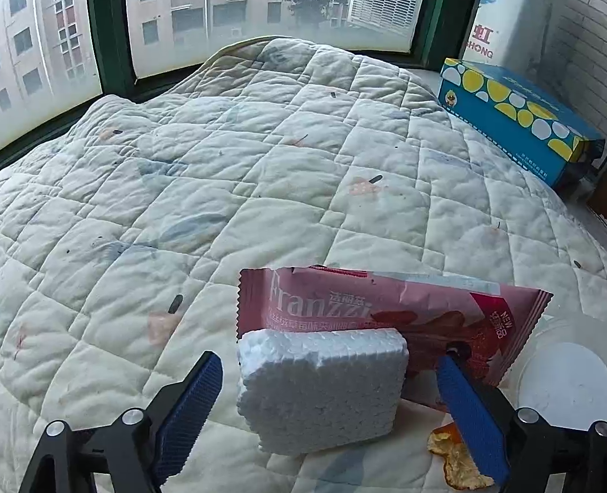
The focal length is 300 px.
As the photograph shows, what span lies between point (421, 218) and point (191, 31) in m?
0.456

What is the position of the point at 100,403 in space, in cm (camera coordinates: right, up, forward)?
(-11.6, -8.3, 12.5)

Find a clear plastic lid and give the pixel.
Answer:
[570,390]

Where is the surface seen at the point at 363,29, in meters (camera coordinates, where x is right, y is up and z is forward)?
(0.109, 0.441, 0.491)

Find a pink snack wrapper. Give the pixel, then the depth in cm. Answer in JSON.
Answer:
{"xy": [392, 313], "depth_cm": 10.5}

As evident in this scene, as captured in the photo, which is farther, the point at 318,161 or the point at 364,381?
the point at 318,161

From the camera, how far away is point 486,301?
0.099 metres

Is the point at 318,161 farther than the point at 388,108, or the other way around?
the point at 388,108

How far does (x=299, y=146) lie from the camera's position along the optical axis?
277 mm

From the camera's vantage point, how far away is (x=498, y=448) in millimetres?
52

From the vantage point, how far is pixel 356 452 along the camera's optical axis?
11.9cm

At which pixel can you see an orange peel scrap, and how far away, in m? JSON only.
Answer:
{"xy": [456, 461], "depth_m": 0.100}

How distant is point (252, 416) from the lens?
96 millimetres

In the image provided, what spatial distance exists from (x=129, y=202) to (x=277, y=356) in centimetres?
20.8

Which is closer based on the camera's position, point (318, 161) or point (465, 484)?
point (465, 484)

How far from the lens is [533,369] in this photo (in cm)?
14.1

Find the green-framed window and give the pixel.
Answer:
(110, 12)

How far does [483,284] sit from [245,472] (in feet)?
0.442

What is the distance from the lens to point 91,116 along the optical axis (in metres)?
0.306

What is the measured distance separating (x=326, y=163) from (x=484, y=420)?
233 millimetres

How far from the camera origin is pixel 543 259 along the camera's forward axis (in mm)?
200
